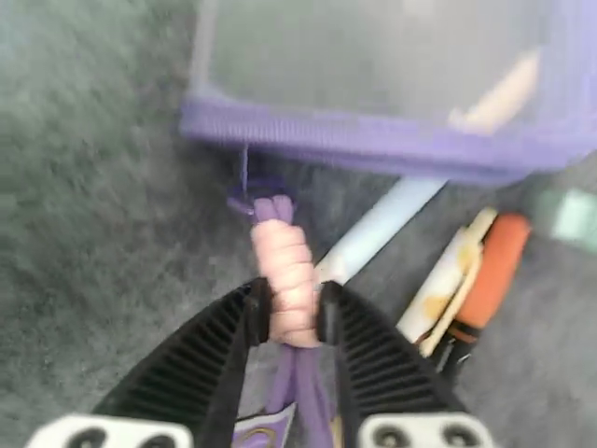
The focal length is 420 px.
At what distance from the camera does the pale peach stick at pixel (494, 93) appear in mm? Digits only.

153

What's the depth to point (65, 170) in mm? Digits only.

139

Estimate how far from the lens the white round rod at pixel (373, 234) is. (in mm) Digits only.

142

